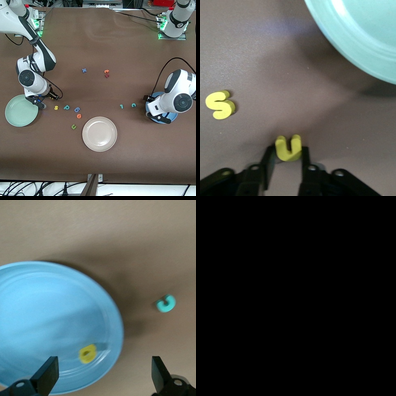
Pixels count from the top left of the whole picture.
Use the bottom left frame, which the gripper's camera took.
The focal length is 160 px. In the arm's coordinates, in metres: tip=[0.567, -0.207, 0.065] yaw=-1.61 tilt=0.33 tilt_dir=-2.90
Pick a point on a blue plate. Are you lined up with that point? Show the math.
Blue plate: at (32, 306)
Spot straight below the gripper: (103, 326)
Error right in the picture ~ -0.089 m
Error up in the picture ~ 0.035 m
Picture right, in the arm's axes = (cos(yaw), sin(yaw)) = (cos(-1.61), sin(-1.61)) = (-0.039, -0.999)
Picture up, in the arm's axes = (-sin(yaw), cos(yaw)) = (0.999, -0.039)
Move = error right * picture right + error up * picture up = -0.089 * (-0.039, -0.999) + 0.035 * (0.999, -0.039) = (0.038, 0.088) m
New position = tip + move = (0.567, -0.207) + (0.038, 0.088) = (0.605, -0.119) m
Length of the move = sqrt(0.038**2 + 0.088**2) = 0.096 m
Lined up (within 0.02 m)? 0.096 >= 0.02, so no
